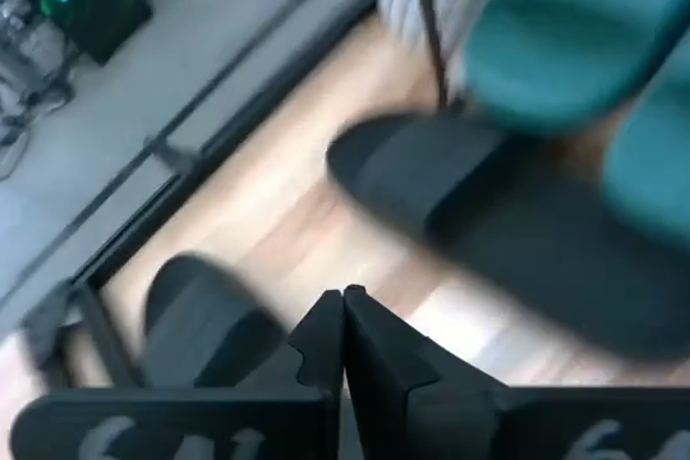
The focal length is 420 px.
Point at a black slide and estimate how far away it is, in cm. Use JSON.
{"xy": [451, 179], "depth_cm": 22.4}
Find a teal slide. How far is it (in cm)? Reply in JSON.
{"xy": [561, 56], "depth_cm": 22.4}
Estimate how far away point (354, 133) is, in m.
0.302
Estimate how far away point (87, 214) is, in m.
1.900
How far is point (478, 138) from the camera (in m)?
0.230
